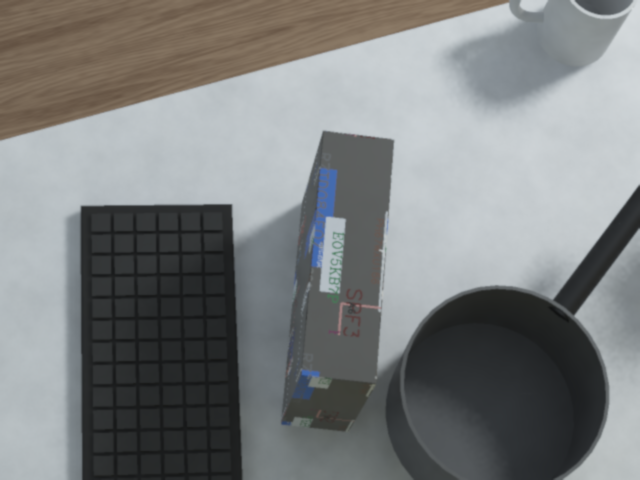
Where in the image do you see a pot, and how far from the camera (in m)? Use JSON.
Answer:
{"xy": [506, 378], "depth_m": 1.427}

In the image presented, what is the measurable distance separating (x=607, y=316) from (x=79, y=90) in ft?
3.590

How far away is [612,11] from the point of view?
153.1 centimetres

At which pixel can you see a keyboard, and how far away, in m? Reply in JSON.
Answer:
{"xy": [159, 343], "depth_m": 1.392}

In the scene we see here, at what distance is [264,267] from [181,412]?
15.1 centimetres

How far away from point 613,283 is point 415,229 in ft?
0.594

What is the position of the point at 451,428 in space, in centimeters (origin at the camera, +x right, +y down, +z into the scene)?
(11.1, 15.9, 140.7)

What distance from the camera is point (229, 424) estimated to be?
1.376 m

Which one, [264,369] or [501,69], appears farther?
[501,69]

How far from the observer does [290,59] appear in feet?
7.851

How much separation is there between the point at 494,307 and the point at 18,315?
399mm

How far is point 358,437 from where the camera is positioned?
55.09 inches

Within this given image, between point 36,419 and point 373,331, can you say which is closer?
point 373,331

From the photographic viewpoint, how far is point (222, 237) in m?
1.426

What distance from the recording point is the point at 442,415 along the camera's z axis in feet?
4.625

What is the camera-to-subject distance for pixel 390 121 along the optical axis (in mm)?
1498

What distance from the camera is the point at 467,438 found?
4.612ft

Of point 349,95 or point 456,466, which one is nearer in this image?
point 456,466

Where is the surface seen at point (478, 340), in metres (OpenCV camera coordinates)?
(0.136, 0.086, 1.435)
